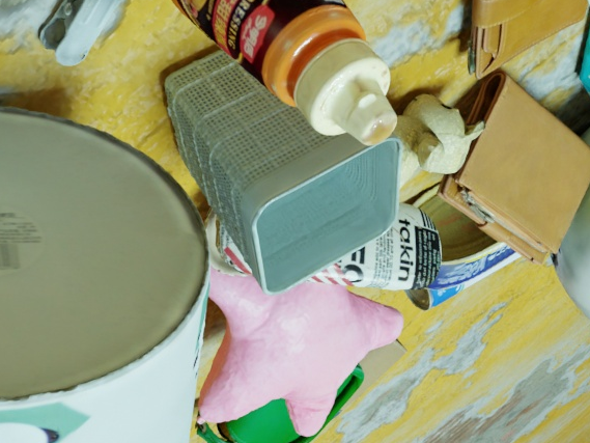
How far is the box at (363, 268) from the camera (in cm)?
64.7
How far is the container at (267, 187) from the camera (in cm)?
52.4
